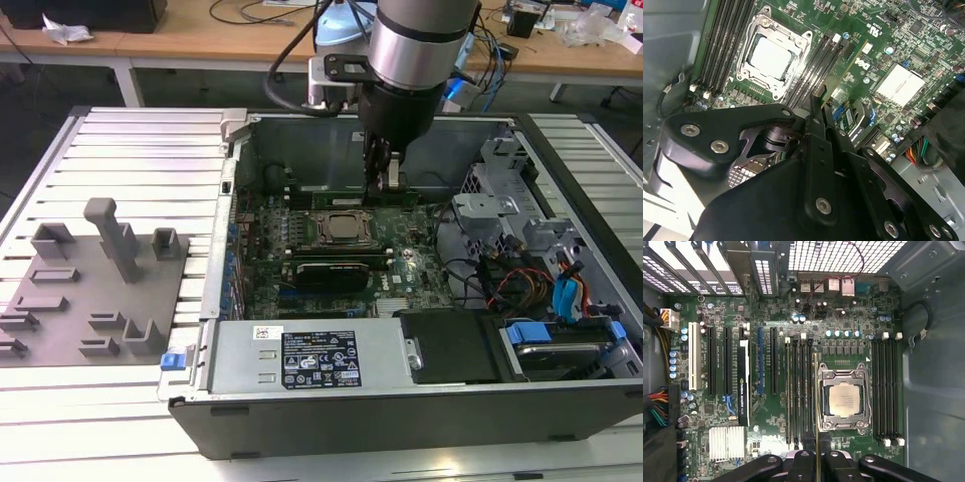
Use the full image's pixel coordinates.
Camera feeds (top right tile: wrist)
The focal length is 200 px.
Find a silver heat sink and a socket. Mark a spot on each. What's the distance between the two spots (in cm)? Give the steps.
Silver heat sink: at (899, 84), depth: about 24.5 cm
Socket: at (771, 56), depth: about 24.7 cm
Offset across the image: about 16.3 cm
Depth offset = 24.7 - 24.5 = 0.2 cm
Distance = sqrt(offset across the image^2 + depth offset^2) = sqrt(16.3^2 + 0.2^2) = 16.3 cm
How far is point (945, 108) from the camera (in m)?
0.235
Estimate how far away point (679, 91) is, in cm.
27.1
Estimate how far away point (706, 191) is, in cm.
6.5
